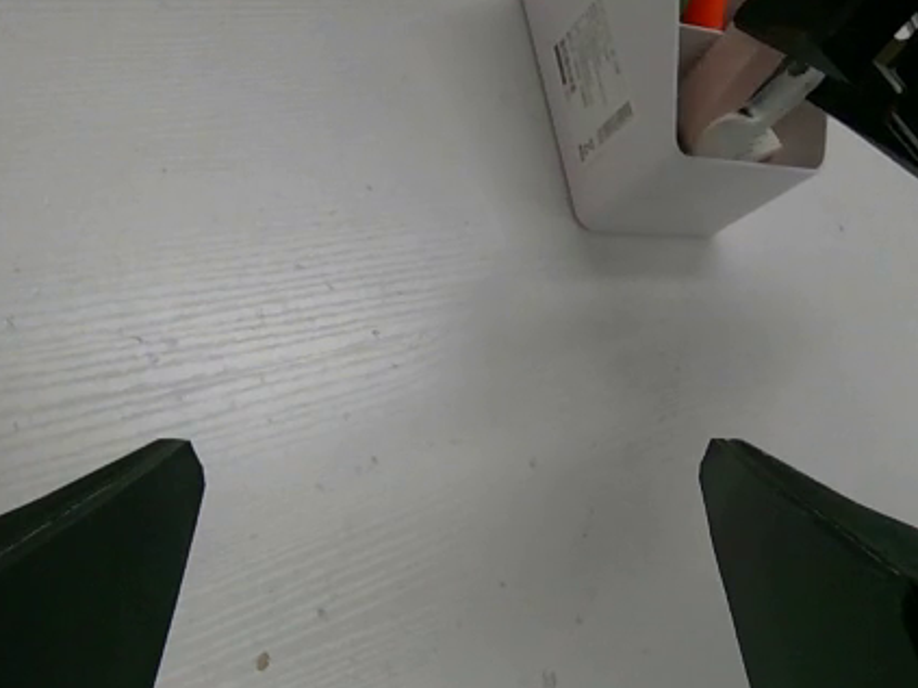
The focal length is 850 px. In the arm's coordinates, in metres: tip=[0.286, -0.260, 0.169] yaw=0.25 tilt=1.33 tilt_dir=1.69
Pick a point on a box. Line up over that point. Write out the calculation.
Box: at (613, 46)
Spot straight below the gripper: (245, 585)
Offset right in the picture ≈ 0.120 m
Offset up in the picture ≈ 0.226 m
Picture right, in the arm's axes = (cos(yaw), sin(yaw)) = (cos(0.25), sin(0.25)) = (0.969, 0.247)
Picture up, in the arm's axes = (-sin(yaw), cos(yaw)) = (-0.247, 0.969)
Move = offset right * picture right + offset up * picture up = 0.120 * (0.969, 0.247) + 0.226 * (-0.247, 0.969) = (0.060, 0.249) m
Target = tip + move = (0.286, -0.260) + (0.060, 0.249) = (0.346, -0.011) m
Distance to move = sqrt(0.060^2 + 0.249^2) = 0.256 m
Lined up before moving (within 0.02 m)? 0.256 >= 0.02, so no
